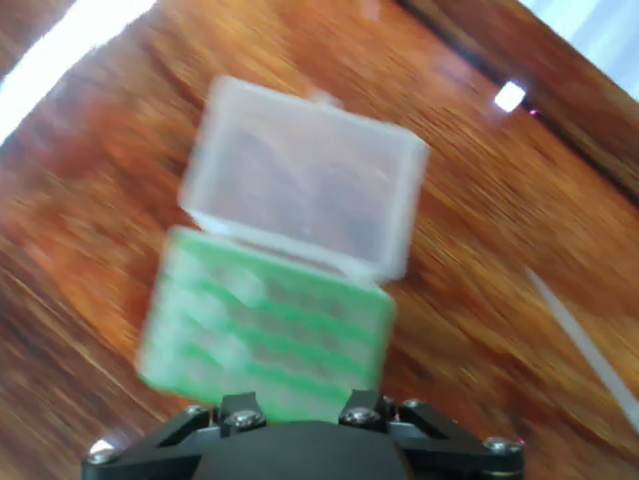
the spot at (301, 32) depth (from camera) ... 47.1 cm.
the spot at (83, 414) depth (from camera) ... 46.8 cm.
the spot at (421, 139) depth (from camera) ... 47.2 cm.
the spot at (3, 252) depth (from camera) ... 46.7 cm.
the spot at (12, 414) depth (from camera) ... 46.7 cm.
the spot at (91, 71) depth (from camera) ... 46.8 cm.
